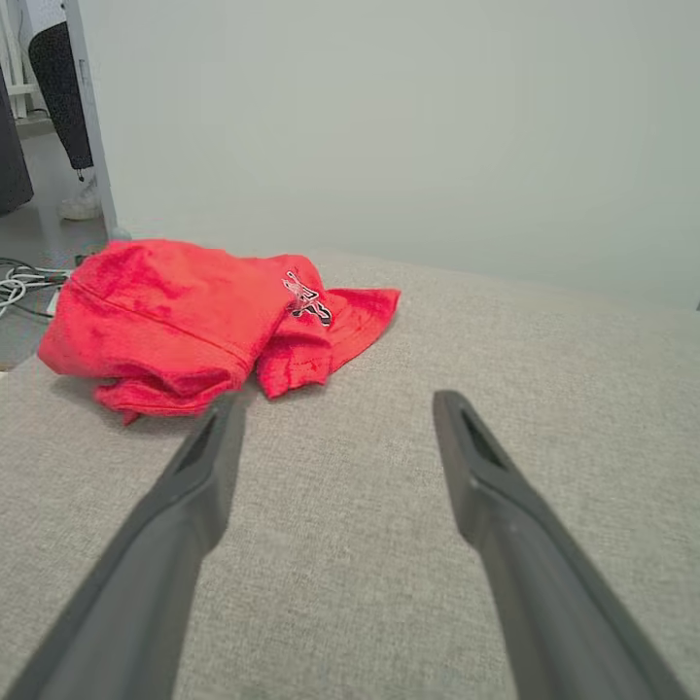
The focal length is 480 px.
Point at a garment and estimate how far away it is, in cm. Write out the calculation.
Pixel: (179, 314)
Opposite edges: (53, 319), (357, 355)
Apparent span = √((357 − 53)² + (355 − 319)²) = 306 px
Real span ≈ 17.6 cm
Depth = focal length × real span ÷ apparent span = 480 × 17.6 ÷ 306 = 27.6 cm
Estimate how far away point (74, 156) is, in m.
1.317
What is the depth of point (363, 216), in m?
0.738
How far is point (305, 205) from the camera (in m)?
0.751
